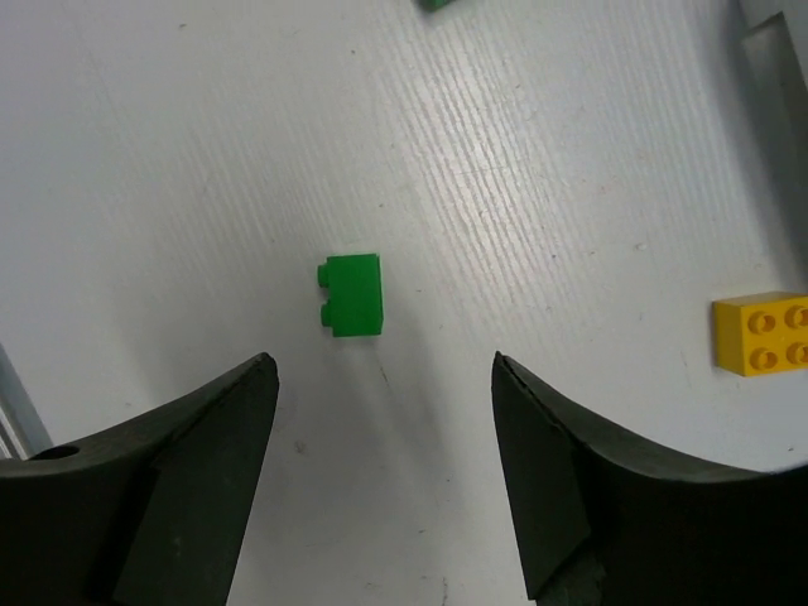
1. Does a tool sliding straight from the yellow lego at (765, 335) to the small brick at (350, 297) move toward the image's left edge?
Yes.
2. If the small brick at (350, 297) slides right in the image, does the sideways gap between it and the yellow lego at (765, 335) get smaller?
Yes.
